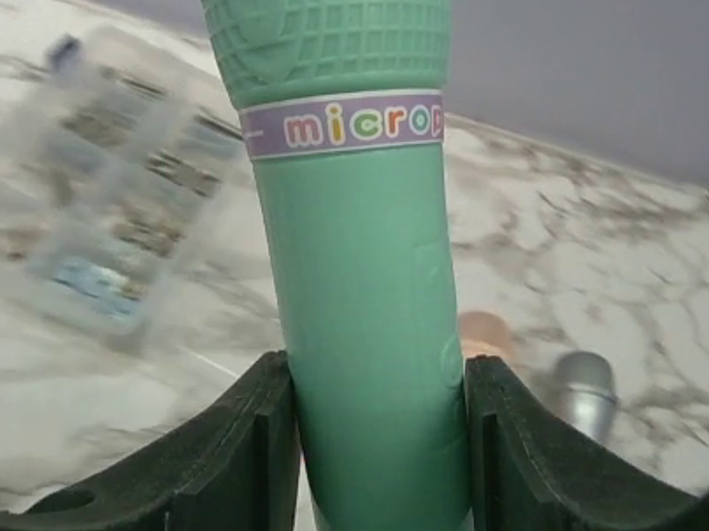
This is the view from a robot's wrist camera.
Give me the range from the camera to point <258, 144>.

4.6 inches

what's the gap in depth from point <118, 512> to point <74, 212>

14.6 inches

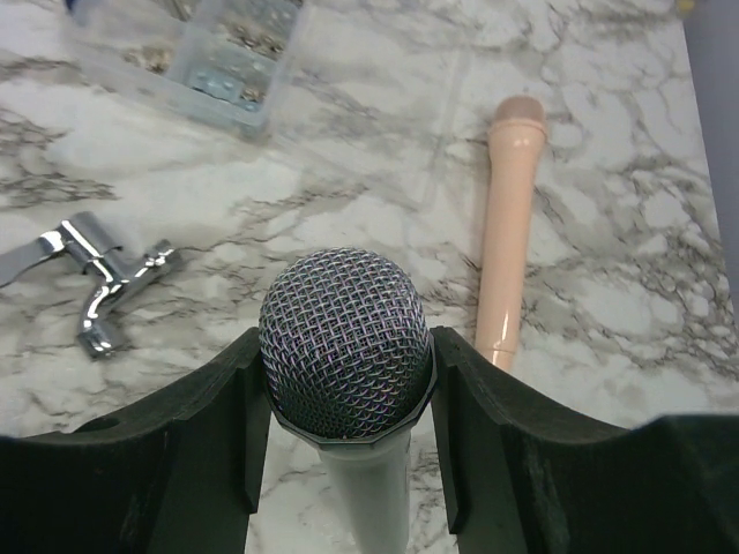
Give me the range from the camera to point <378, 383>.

4.3 inches

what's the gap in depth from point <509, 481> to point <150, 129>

10.1 inches

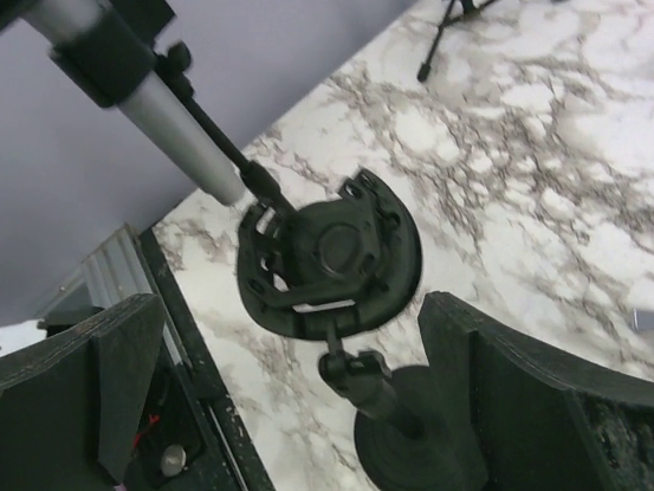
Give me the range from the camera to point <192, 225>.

25.2 inches

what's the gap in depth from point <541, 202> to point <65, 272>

9.7 inches

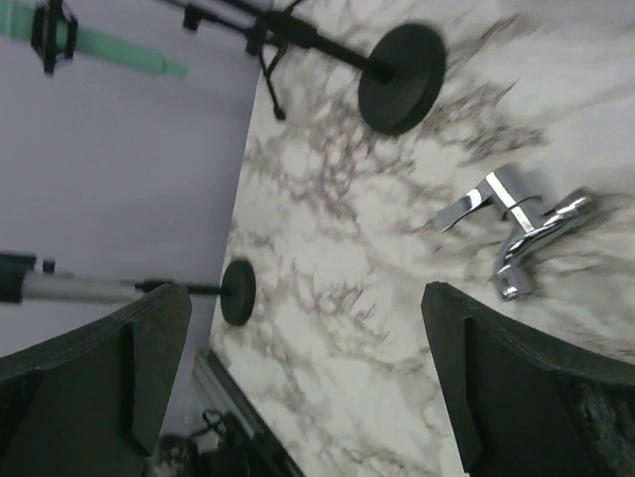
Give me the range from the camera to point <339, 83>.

19.9 inches

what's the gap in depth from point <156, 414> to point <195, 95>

23.8 inches

